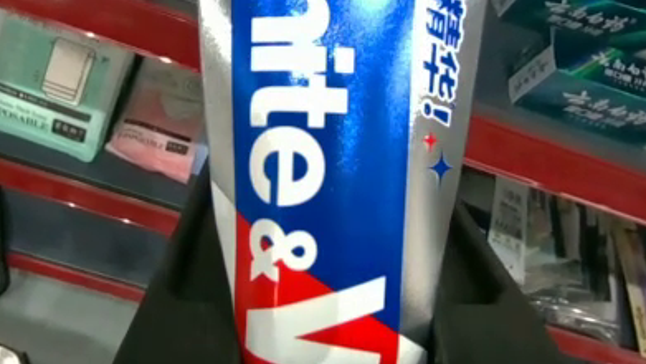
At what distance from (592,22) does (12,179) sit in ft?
2.27

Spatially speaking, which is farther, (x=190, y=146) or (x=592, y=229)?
(x=592, y=229)

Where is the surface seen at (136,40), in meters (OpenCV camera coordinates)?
(-0.128, -0.096, 0.353)

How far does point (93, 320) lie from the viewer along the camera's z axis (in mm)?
1079

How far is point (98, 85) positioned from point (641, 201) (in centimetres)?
59.8

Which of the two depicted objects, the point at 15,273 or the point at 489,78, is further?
the point at 15,273

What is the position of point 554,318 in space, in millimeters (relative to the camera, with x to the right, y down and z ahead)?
(338, 202, 844)

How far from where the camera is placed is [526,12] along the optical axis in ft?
1.44

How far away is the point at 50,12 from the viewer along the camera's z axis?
0.34 meters

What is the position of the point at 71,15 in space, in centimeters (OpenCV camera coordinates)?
(-16.9, -11.1, 34.1)

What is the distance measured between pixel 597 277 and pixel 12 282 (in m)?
1.06

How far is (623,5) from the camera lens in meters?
0.43

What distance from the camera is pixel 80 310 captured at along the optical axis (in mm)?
1077

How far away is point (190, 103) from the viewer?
0.74 meters

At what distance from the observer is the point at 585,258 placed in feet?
2.80

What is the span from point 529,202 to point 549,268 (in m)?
0.10

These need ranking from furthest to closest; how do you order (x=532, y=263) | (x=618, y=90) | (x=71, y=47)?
(x=532, y=263) > (x=71, y=47) > (x=618, y=90)

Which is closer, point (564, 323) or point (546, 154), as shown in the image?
point (546, 154)

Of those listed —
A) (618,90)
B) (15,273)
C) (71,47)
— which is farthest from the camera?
(15,273)

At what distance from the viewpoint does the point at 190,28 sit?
1.136 feet

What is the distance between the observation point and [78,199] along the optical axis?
0.71 metres

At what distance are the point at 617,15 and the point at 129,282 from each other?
93.2 cm

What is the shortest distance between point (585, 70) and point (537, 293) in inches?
20.12
